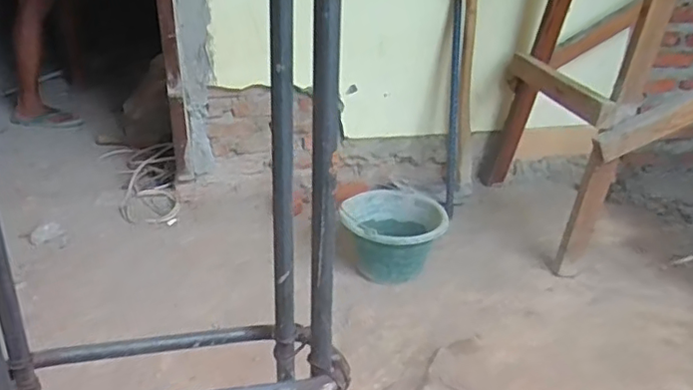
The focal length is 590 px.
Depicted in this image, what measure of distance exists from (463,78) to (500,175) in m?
0.395

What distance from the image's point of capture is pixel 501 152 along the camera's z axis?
1.850 meters

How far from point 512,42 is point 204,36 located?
86.6 centimetres

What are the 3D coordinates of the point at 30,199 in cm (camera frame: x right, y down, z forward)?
(-97.8, 1.5, 182.1)

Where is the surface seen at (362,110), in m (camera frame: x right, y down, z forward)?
(0.048, -0.253, 1.771)

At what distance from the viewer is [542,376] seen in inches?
44.69

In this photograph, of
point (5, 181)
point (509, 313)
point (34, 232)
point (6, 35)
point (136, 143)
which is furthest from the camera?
point (6, 35)

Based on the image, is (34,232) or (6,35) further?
(6,35)

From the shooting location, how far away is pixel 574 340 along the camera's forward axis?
1.207 meters

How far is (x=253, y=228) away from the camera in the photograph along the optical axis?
1.536 m

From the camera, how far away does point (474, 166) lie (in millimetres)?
1907

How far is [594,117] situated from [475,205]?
491 millimetres

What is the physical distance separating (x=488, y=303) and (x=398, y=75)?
72.8 centimetres

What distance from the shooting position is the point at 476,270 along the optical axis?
4.928 feet

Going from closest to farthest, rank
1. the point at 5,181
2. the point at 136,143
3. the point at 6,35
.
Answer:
the point at 5,181
the point at 136,143
the point at 6,35

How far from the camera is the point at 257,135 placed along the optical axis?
1769 millimetres

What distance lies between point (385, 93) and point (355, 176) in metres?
0.277

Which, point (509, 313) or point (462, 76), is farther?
point (462, 76)

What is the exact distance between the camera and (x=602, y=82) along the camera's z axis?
1638 mm

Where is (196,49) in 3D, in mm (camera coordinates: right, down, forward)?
(-401, -391, 1586)

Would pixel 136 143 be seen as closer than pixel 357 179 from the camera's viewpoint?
No

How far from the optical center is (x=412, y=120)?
5.828 feet

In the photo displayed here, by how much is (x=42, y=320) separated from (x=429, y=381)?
34.52 inches
